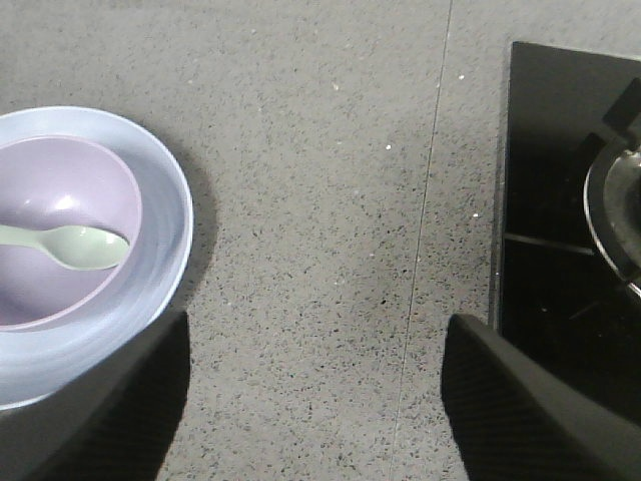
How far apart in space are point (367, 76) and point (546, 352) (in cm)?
27.8

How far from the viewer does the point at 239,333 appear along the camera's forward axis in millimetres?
342

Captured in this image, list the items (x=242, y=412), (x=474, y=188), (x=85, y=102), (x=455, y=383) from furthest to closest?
(x=85, y=102) > (x=474, y=188) > (x=242, y=412) > (x=455, y=383)

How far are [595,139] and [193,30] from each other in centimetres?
38.2

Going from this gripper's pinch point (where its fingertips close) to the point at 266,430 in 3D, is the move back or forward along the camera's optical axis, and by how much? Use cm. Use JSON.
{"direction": "forward", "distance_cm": 19.3}

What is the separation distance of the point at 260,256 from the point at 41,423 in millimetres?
300

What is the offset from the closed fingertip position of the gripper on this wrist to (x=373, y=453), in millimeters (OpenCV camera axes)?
(32, 112, 187)

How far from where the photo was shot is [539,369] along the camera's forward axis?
0.303 feet

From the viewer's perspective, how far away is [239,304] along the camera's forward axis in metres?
0.352

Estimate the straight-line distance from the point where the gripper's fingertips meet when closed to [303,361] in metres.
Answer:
0.222

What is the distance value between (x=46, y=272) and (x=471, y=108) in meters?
0.366

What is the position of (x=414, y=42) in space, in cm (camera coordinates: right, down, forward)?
(9.0, -17.7, 48.2)

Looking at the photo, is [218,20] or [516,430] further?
[218,20]

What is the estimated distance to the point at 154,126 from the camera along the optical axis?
427 mm

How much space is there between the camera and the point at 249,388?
0.325 m

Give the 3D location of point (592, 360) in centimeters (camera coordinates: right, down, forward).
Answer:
(18.2, 9.1, 33.5)

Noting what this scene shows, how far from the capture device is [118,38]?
1.570 ft

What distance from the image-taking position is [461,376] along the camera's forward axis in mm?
109

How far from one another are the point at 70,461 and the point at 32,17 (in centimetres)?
55.3

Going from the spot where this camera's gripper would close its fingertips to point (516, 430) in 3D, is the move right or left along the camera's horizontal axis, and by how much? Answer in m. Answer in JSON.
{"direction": "right", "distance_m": 0.033}

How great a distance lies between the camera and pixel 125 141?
390 mm

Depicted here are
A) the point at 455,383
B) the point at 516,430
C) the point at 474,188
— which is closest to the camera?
the point at 516,430

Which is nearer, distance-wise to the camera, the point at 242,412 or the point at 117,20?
the point at 242,412

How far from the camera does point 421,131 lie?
0.428m

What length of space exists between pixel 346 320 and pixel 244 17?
0.325m

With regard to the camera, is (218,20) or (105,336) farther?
(218,20)

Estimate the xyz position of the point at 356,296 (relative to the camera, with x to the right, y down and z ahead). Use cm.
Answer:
(2.5, 5.2, 35.6)
